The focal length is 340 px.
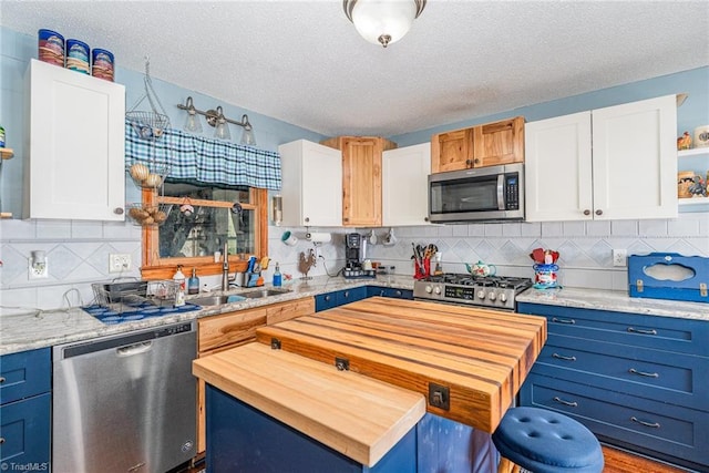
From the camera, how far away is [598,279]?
260cm

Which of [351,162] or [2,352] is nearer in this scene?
[2,352]

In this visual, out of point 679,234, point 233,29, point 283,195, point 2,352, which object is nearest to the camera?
point 2,352

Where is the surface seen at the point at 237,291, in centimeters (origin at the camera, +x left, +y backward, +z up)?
(92, -265, -43)

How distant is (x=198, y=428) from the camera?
6.43 feet

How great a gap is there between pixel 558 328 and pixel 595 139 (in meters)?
1.32

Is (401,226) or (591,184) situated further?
(401,226)

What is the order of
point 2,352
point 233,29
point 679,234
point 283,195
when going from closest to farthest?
point 2,352 → point 233,29 → point 679,234 → point 283,195

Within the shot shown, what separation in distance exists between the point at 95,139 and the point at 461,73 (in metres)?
2.28

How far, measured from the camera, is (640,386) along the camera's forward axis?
6.42 ft

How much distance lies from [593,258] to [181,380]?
9.80 ft

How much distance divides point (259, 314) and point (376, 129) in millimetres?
2227

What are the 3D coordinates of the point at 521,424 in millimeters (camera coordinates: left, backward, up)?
(-664, -1348, -750)

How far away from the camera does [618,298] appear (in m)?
2.23

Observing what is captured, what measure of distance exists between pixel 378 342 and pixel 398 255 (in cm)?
261

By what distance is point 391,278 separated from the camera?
10.9ft

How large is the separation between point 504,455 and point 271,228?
8.08 feet

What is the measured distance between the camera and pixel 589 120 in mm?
2352

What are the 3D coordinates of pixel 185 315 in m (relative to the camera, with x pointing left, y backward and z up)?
(0.94, -1.89, -0.44)

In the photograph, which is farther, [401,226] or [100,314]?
[401,226]

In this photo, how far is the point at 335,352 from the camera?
3.46 ft

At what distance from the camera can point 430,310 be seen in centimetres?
164

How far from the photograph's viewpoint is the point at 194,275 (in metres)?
2.54
